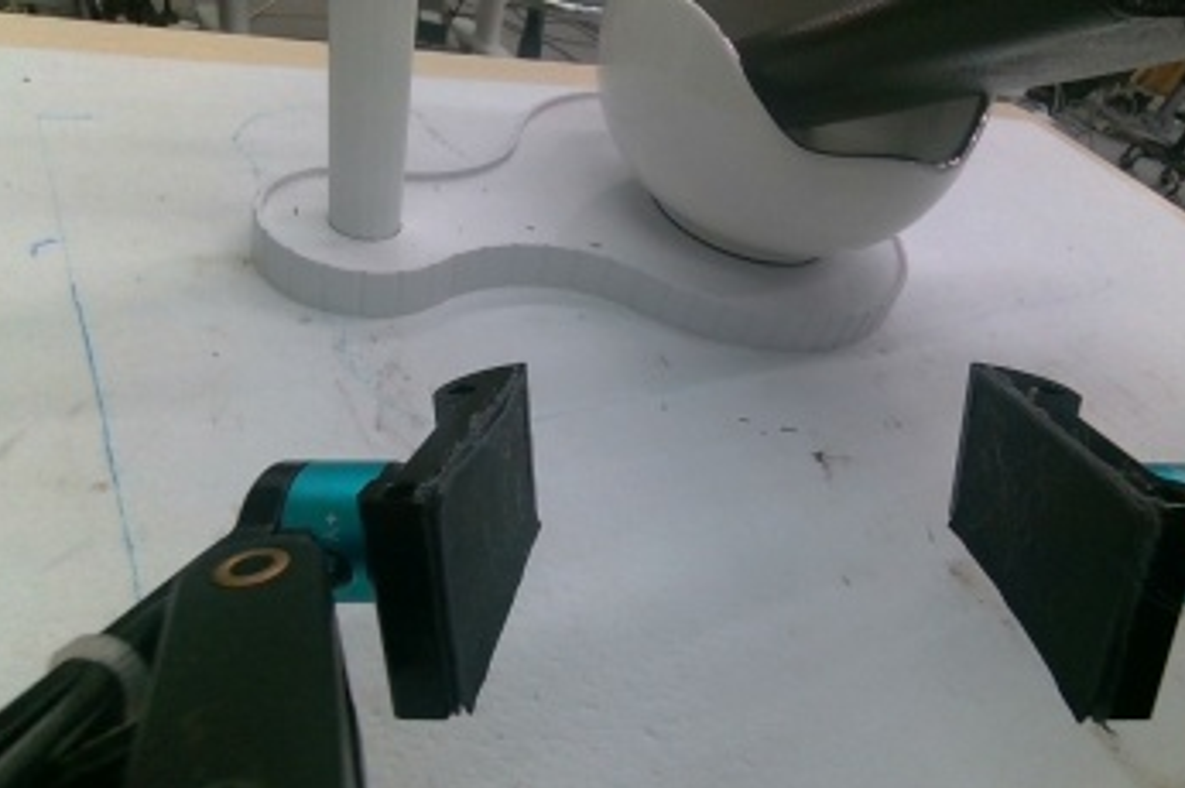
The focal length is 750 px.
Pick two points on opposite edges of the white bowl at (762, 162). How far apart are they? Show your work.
Actual size ≈ 11.1 cm
Edges: (599, 60), (886, 235)
Size in the image = √((886 - 599)² + (235 - 60)²) = 336 px
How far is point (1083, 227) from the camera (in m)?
0.471
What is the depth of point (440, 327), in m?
0.218
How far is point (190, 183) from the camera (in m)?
0.230
